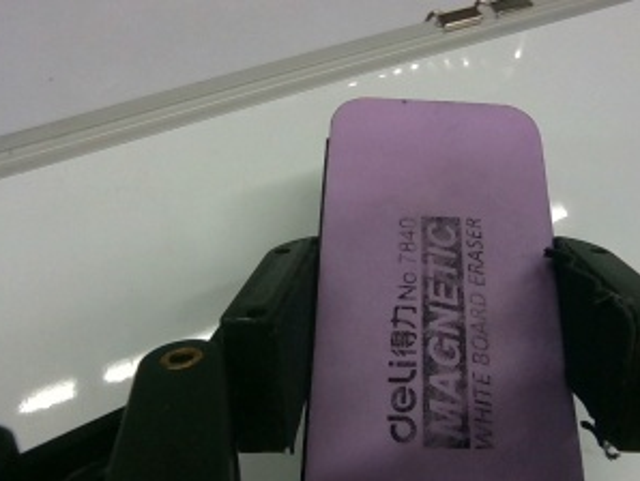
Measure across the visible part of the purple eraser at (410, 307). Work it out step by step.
True size ≈ 4.5 cm
Opposite edges: (318, 307), (557, 307)
Size in pixels = 557 - 318 = 239 px
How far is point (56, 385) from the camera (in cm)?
13.1
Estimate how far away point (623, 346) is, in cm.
6.7
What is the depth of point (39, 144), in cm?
16.4
